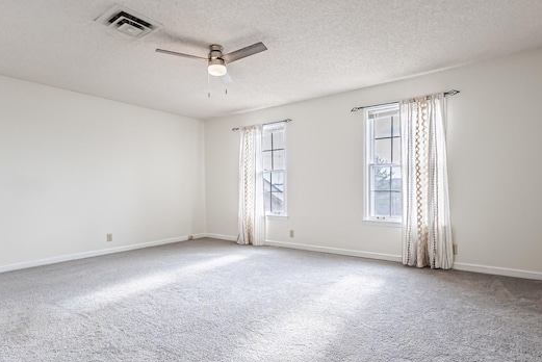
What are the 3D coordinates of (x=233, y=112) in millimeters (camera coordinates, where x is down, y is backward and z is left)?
(-1314, -6375, 719)

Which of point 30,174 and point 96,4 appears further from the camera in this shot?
point 30,174

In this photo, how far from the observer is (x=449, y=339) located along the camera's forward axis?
86.7 inches

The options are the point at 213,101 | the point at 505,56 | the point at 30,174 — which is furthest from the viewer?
the point at 213,101

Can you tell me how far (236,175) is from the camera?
6492 millimetres

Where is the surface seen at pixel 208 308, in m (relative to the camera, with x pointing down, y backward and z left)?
(1.13, -2.86, 0.55)

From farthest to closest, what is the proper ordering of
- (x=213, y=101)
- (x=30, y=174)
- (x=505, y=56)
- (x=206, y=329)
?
(x=213, y=101) → (x=30, y=174) → (x=505, y=56) → (x=206, y=329)

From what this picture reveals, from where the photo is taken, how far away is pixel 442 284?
3415 mm

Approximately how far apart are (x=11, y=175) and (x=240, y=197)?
3.38 m

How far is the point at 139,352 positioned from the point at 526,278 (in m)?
3.94

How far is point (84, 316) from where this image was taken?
2.72 metres

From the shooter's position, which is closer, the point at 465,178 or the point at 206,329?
the point at 206,329

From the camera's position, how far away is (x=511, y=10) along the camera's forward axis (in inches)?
108

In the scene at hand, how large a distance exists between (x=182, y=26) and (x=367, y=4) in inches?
64.5

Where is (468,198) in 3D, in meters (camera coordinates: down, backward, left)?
(0.21, -3.93, -2.42)

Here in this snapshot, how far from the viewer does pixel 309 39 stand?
3.27m

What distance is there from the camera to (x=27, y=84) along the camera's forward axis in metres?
4.56

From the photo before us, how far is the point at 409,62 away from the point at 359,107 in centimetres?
108

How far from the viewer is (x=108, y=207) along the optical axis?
17.7 ft

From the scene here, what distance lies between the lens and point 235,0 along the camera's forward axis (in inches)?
104

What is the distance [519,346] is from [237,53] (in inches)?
127

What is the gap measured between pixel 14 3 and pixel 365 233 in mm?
4584

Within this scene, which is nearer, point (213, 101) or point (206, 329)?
point (206, 329)
